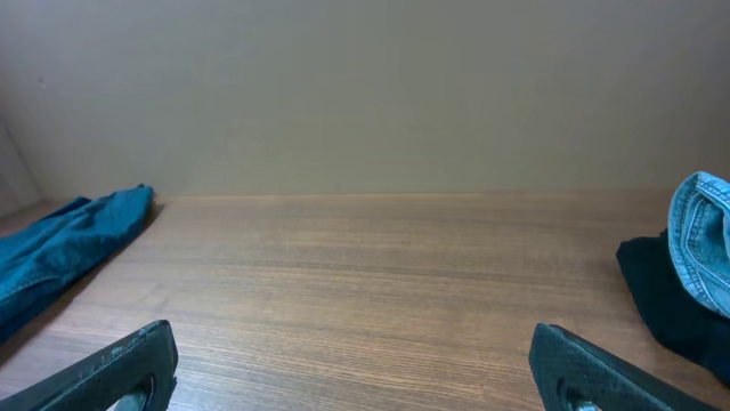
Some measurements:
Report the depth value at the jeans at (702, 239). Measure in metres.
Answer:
0.288 m.
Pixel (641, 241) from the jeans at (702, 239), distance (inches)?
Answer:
3.0 in.
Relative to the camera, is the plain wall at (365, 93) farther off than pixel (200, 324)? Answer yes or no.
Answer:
Yes.
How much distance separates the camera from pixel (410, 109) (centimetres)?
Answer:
57.0 cm.
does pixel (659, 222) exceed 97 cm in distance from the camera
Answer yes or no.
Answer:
No.
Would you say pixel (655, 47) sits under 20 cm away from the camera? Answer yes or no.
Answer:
No.
